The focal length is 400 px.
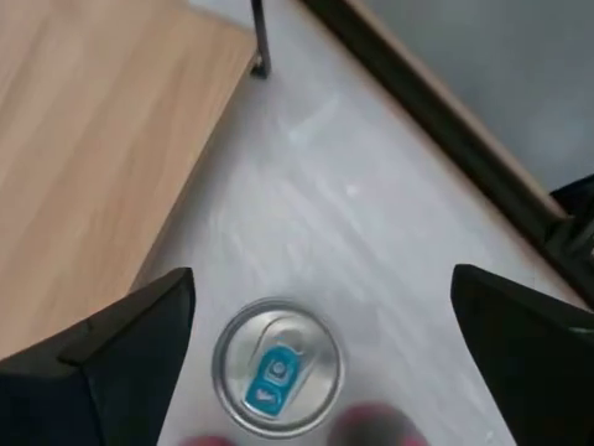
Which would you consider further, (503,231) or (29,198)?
(503,231)

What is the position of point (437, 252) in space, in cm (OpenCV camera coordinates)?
(10.0, 2.1, 28.8)

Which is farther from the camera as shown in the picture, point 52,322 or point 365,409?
point 365,409

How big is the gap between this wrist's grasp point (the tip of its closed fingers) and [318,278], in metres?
0.178

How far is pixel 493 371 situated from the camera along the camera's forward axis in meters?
0.090

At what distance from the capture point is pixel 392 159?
0.986ft

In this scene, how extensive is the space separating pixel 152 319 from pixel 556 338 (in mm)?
75

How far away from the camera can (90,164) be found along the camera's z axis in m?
0.256

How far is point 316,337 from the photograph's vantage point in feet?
0.917

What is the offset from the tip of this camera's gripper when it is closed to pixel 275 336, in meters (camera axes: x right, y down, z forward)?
(-0.022, 0.061, 0.170)

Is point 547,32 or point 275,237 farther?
point 547,32

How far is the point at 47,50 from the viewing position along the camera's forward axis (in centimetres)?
27.2

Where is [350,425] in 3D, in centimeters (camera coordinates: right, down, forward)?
(3.6, 13.5, 26.7)

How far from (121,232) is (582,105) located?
921mm

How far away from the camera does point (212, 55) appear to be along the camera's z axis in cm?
27.1

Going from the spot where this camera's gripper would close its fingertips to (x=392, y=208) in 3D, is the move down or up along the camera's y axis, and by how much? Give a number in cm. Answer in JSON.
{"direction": "up", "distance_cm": 2.9}

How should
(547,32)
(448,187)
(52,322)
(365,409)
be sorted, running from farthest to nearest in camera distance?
(547,32)
(448,187)
(365,409)
(52,322)

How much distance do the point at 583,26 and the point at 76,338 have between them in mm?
1100

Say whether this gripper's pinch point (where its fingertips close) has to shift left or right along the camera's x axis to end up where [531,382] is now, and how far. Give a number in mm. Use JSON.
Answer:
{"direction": "right", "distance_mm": 38}

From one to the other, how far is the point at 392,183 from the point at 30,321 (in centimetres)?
25.7

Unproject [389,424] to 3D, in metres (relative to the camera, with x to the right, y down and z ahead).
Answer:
(0.061, 0.133, 0.267)

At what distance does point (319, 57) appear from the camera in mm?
315

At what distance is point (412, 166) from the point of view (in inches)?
11.77

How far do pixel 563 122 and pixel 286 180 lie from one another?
761mm

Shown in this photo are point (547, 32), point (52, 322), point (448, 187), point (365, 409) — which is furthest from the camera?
point (547, 32)

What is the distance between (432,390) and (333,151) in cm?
18.1

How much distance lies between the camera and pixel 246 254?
0.291 meters
